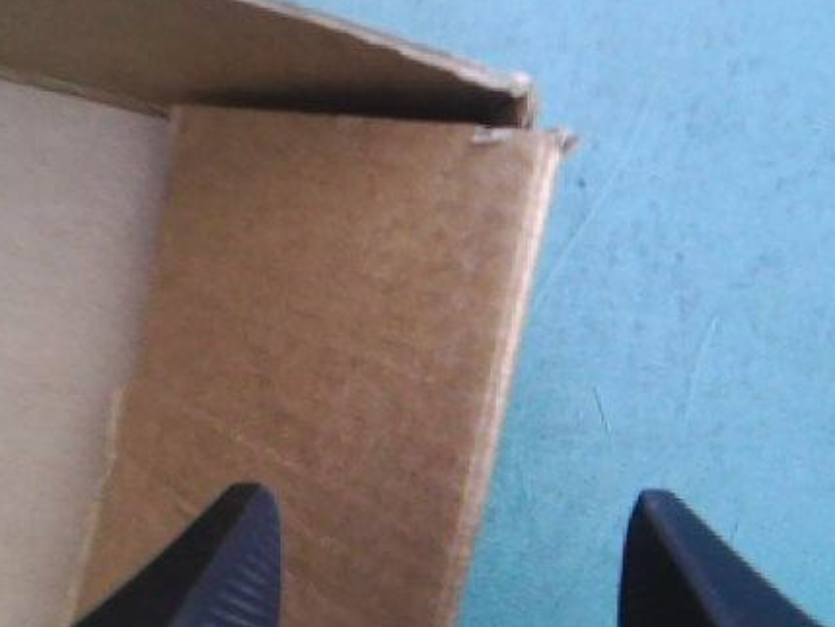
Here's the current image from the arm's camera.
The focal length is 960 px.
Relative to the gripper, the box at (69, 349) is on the left.
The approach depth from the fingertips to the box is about 10.2cm.
